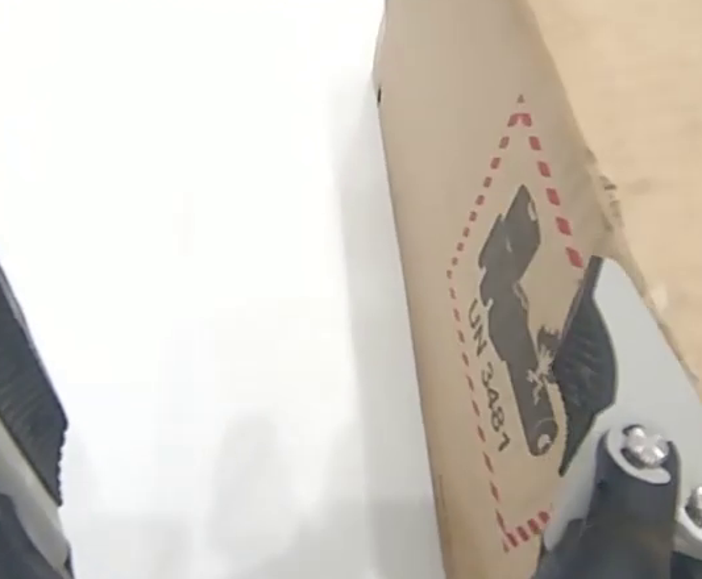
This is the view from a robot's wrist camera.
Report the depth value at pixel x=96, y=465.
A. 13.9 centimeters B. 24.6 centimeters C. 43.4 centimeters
B
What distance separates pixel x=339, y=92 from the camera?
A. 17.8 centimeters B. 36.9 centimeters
B
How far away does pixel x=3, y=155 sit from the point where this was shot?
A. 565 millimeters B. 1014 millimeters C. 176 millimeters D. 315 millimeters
D
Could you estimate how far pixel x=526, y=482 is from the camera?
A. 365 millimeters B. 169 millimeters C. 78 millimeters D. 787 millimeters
B
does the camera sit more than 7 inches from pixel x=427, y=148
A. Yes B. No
A
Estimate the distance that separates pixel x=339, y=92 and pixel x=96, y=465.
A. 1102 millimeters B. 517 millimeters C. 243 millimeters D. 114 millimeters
C
